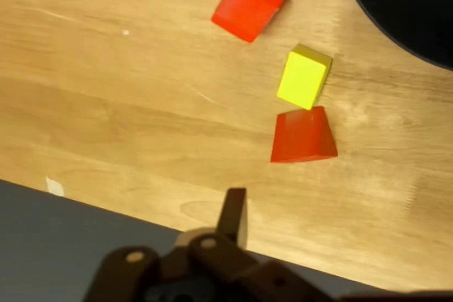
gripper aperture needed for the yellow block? Roughly 3.0 centimeters.
